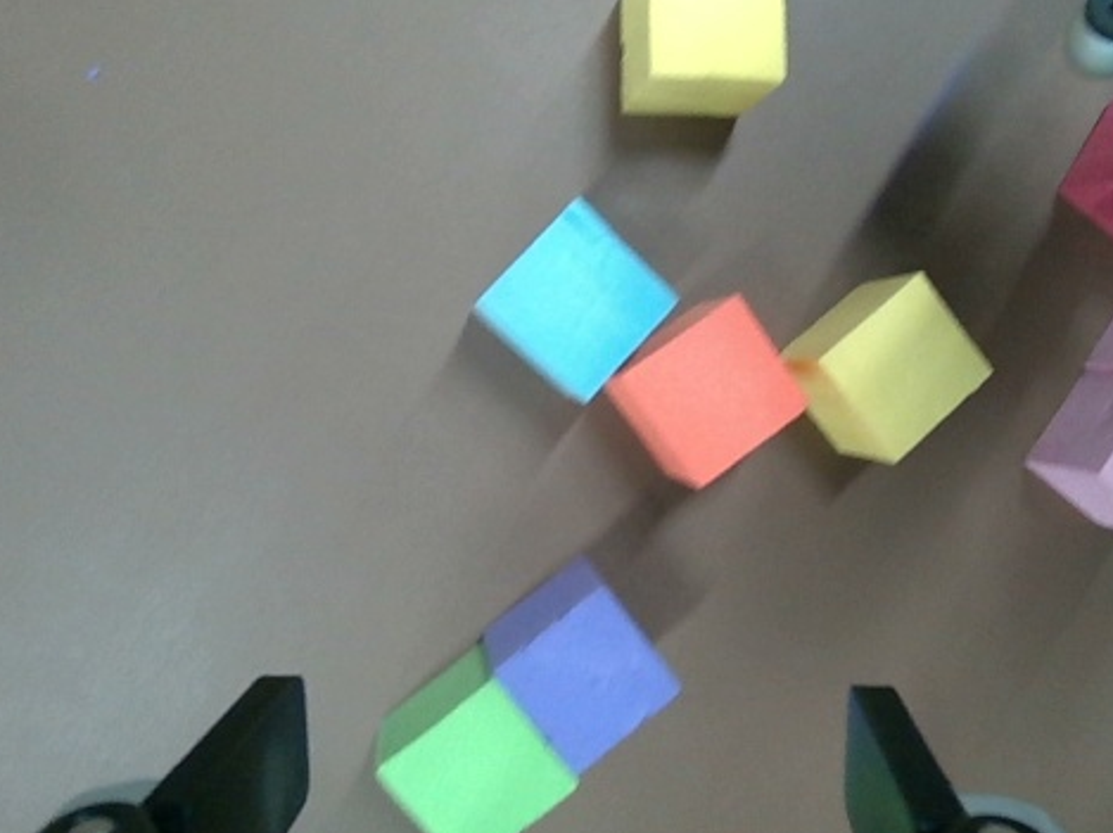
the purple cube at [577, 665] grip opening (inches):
2
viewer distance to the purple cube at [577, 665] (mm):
385
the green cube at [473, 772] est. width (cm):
6
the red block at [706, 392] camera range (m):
0.39
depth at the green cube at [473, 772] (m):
0.38
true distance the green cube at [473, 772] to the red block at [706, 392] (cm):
18
